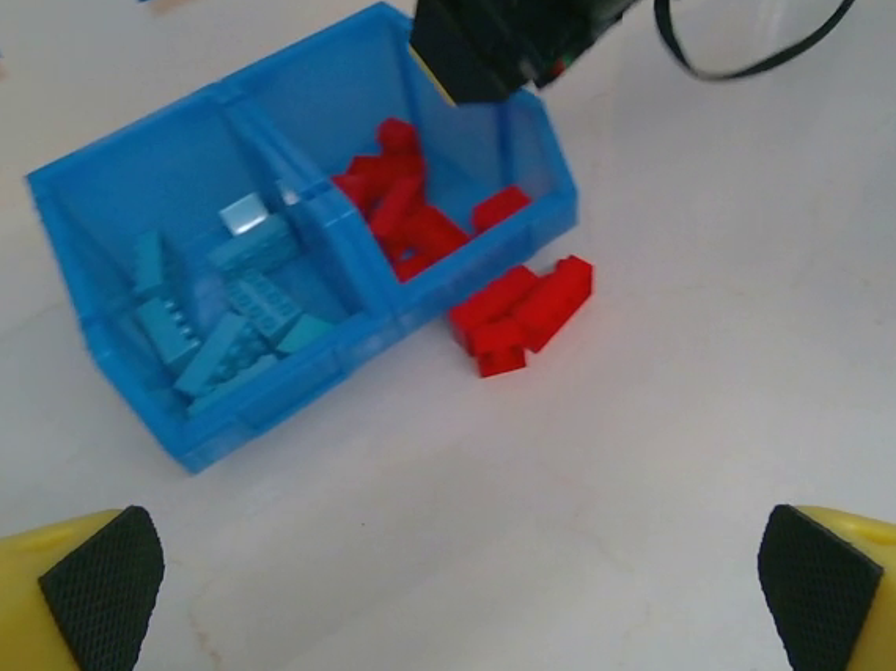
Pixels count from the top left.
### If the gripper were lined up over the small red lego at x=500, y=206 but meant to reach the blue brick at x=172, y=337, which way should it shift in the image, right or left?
left

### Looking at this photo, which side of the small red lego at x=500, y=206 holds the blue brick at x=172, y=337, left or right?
left

